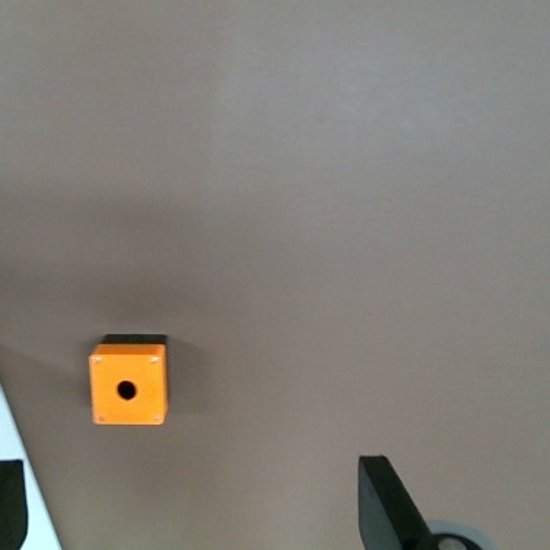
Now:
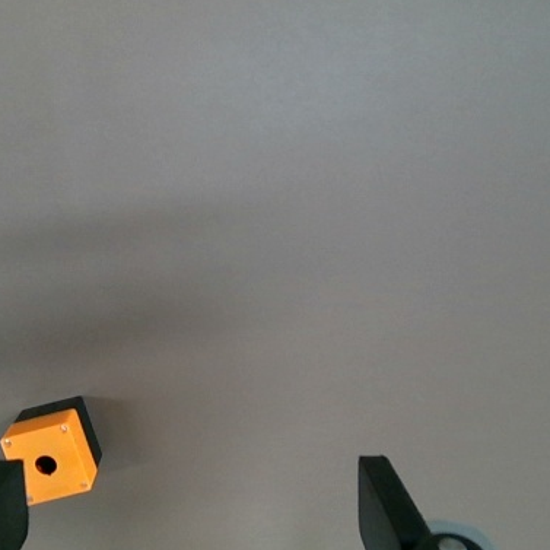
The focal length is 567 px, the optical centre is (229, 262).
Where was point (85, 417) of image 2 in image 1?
[167, 356]
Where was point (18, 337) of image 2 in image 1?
[124, 264]
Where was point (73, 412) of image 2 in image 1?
[162, 347]
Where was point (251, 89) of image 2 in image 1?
[411, 86]
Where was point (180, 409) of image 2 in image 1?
[256, 371]
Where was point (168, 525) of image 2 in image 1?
[212, 479]
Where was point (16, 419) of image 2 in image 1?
[103, 341]
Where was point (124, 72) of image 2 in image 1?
[298, 39]
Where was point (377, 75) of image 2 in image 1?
[532, 102]
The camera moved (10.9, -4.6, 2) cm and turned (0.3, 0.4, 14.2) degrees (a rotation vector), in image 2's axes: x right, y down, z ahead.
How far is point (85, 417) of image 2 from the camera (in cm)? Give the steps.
Same point in image 1: (167, 356)
Lens distortion: small
Corrected for the turn = (167, 356) rotated by (-0.3, -0.4, -14.2) degrees = (188, 372)
Disparity in x = 188 − 85 = 103 px
Pixels from centre = 188 − 229 = -41 px
Depth = (focal length × move right − pixels from centre × move ahead) ÷ disparity = (567 × 10.9 − (-41) × 2) ÷ 103 = (6180.3 − (-82)) ÷ 103 = 6262.3 ÷ 103 = 60.8 cm
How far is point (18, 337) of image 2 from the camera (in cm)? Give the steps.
Same point in image 1: (124, 264)
Lens distortion: small
Corrected for the turn = (124, 264) rotated by (-0.3, -0.4, -14.2) degrees = (124, 293)
Disparity in x = 124 − 18 = 106 px
Pixels from centre = 124 − 229 = -105 px
Depth = (focal length × move right − pixels from centre × move ahead) ÷ disparity = (567 × 10.9 − (-105) × 2) ÷ 106 = (6180.3 − (-210)) ÷ 106 = 6390.3 ÷ 106 = 60.3 cm
